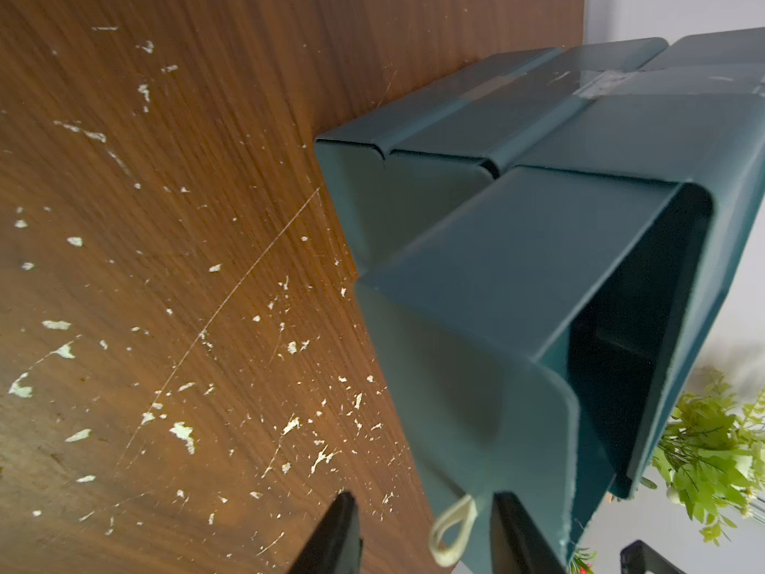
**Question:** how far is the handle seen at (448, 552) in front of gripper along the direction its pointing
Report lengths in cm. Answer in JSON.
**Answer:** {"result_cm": 2}

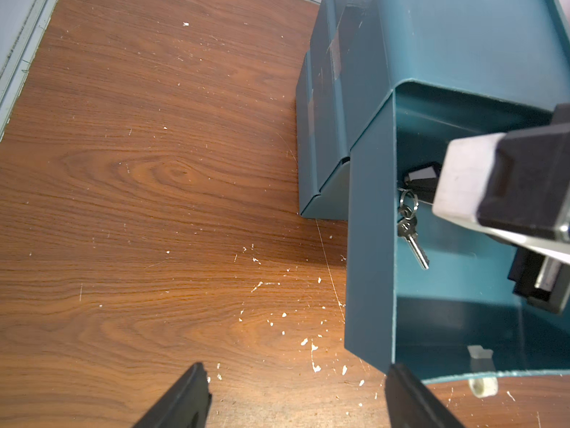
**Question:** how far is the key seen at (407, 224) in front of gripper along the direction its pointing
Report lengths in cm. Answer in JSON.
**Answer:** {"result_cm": 12}

